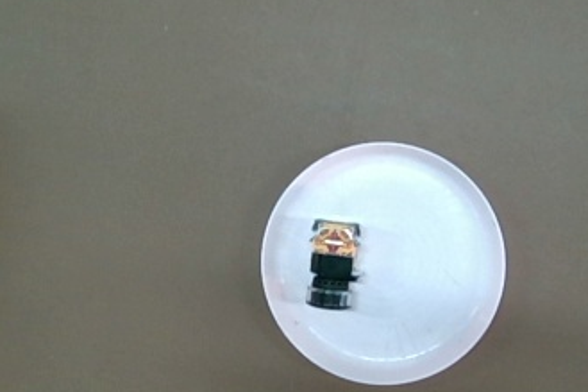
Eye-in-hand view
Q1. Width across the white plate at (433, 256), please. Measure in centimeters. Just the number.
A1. 18.4

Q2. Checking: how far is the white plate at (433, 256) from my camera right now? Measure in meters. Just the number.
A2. 0.529

